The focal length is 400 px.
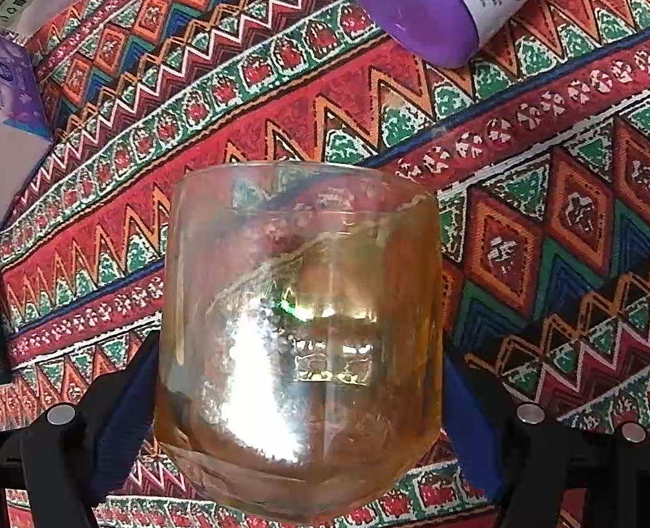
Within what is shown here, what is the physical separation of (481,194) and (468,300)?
41 mm

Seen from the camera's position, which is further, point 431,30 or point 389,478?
point 431,30

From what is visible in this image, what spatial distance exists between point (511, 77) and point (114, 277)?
0.718 feet

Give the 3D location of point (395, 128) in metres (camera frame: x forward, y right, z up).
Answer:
(0.153, 0.029, 0.055)

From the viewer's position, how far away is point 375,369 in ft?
0.267

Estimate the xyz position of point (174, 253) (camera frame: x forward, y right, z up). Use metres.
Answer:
(0.089, -0.035, 0.002)

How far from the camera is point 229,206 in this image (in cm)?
8.1

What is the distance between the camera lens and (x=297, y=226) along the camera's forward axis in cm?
7.9

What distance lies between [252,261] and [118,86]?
0.195 m

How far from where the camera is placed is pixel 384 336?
8.3cm

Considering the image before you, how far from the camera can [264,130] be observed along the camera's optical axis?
0.559 ft

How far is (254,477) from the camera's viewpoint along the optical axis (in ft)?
0.248

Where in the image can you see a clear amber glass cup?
[302,339]

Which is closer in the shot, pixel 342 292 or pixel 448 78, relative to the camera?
pixel 342 292

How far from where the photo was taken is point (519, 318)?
139 millimetres

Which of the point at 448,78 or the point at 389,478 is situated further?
the point at 448,78

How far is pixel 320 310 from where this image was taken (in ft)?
0.255

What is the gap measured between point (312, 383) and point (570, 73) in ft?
0.513
